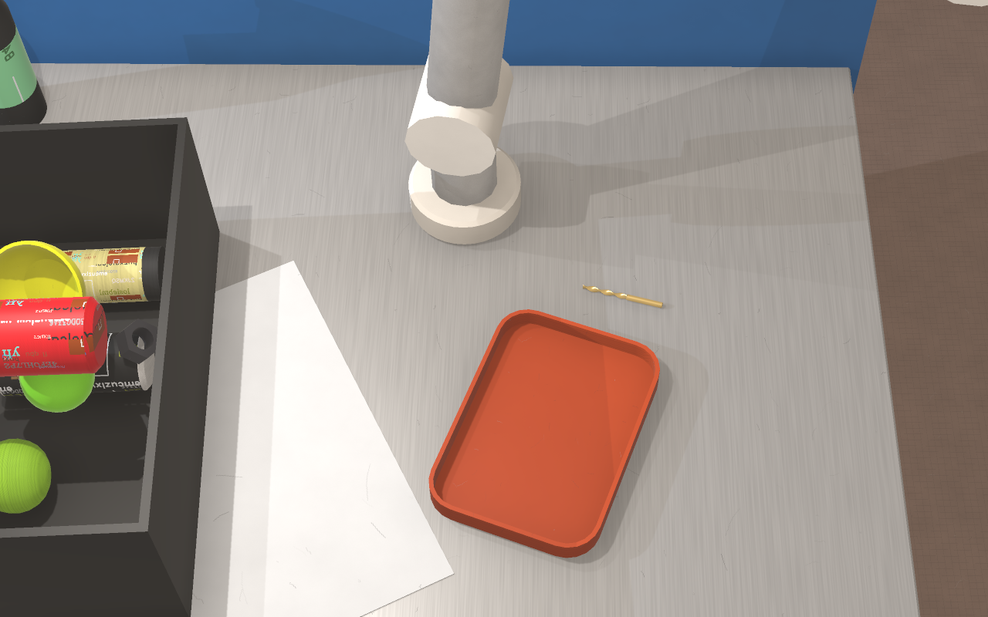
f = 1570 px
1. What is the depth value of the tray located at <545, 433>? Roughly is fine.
Approx. 1.4 m.
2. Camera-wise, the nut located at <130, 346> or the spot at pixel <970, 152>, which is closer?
The nut located at <130, 346>.
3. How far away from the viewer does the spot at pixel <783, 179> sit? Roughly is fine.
Approx. 1.5 m.
